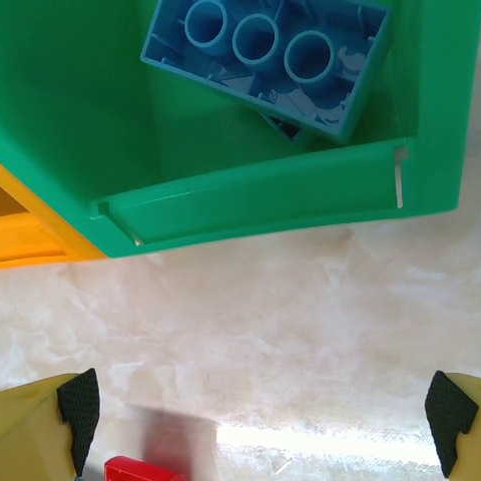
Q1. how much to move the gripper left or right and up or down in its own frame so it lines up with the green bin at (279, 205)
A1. Right by 0.6 cm; up by 3.1 cm

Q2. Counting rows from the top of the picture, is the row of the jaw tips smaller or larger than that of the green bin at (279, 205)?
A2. Larger

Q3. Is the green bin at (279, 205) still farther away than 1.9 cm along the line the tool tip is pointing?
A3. Yes

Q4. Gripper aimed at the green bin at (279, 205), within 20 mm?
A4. No

